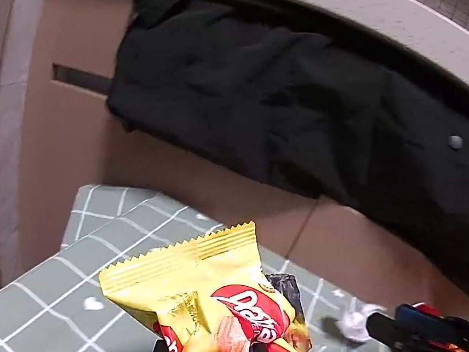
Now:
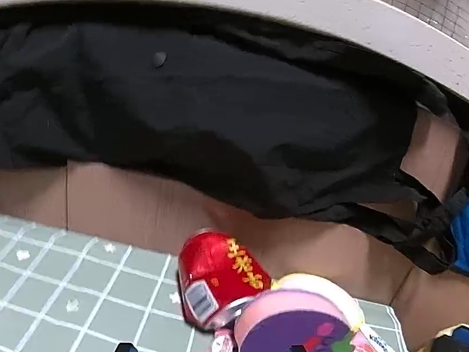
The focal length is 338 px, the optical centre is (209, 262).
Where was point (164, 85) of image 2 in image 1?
[456, 169]
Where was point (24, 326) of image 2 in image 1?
out of view
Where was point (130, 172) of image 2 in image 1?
[382, 229]
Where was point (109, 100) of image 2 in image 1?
[403, 160]
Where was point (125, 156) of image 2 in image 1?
[388, 214]
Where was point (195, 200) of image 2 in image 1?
[426, 273]
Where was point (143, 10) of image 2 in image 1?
[448, 86]
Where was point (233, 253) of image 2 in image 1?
hidden
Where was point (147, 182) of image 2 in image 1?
[394, 244]
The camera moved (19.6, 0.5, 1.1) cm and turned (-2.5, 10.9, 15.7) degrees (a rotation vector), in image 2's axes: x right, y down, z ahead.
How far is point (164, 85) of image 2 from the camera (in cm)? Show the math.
Same point in image 1: (456, 169)
Lens distortion: too large to triangulate
Depth ≈ 27.6 cm
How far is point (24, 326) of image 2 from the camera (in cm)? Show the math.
Same point in image 1: out of view, so can't triangulate
Depth ≈ 27.3 cm
